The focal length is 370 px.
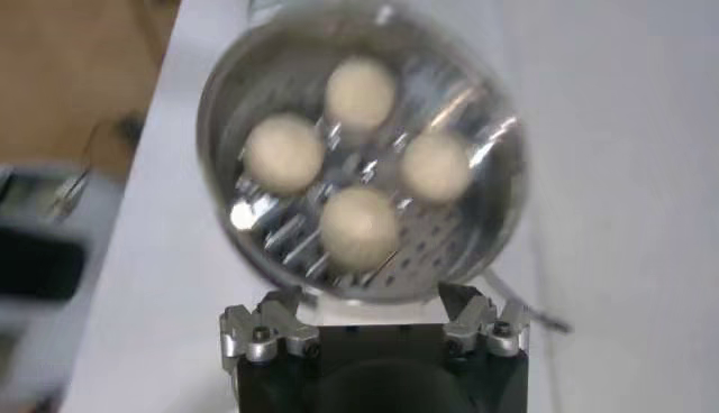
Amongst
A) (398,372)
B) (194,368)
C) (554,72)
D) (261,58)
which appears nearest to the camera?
(398,372)

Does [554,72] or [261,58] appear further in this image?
[554,72]

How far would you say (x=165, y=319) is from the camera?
0.442m

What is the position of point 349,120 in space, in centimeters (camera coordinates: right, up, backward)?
(-1.3, 10.0, -39.9)

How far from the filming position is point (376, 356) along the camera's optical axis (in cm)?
15.2

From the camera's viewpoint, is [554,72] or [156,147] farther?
[554,72]

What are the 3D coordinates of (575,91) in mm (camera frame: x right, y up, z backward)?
(409, 233, -702)

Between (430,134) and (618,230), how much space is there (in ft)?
1.391

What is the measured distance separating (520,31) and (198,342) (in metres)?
0.793

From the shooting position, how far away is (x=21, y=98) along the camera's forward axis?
1.241 metres

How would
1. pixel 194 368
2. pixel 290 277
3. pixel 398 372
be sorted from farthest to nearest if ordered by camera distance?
pixel 194 368 > pixel 290 277 > pixel 398 372

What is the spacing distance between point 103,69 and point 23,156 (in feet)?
1.333

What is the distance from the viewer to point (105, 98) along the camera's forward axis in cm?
129.8

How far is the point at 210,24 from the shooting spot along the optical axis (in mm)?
604

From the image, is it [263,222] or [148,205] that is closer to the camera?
[263,222]

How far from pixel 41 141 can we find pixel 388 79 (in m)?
1.343

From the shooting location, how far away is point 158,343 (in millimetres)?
431

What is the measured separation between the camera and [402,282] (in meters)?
0.360

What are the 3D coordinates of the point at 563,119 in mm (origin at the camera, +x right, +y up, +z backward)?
(367, 171, -671)

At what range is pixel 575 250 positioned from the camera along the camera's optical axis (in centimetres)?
57.3

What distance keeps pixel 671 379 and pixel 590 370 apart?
13.2cm

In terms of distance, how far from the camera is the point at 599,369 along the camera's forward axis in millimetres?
510

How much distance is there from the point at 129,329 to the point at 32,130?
1200 millimetres
